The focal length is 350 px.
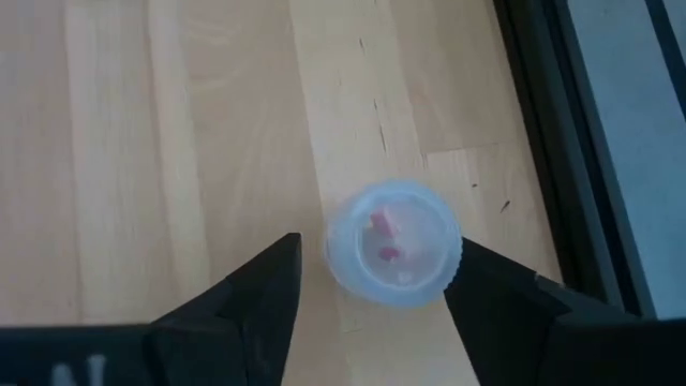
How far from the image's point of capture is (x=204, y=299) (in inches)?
2.53

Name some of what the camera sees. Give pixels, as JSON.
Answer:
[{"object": "small clear medicine bottle", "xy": [393, 246]}]

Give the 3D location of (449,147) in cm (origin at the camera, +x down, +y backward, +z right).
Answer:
(-1.9, -15.1, 4.5)

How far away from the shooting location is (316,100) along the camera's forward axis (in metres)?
0.147

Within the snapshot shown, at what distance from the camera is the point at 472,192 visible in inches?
5.85

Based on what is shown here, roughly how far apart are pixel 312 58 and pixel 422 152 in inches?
2.50

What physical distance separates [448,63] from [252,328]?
142 mm

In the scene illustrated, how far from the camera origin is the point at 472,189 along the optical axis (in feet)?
0.488

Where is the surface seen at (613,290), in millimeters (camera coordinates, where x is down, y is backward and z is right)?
(39, -134, 105)

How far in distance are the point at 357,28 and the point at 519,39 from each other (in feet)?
0.249

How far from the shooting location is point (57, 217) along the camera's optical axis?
128 mm

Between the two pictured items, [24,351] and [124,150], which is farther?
[124,150]

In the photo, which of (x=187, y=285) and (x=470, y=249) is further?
(x=187, y=285)

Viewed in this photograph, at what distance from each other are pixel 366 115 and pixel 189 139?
0.074m

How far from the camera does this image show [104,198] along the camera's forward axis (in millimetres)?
131

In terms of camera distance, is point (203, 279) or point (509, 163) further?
point (509, 163)

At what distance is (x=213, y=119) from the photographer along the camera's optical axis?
141mm

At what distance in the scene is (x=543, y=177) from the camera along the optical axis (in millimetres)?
151
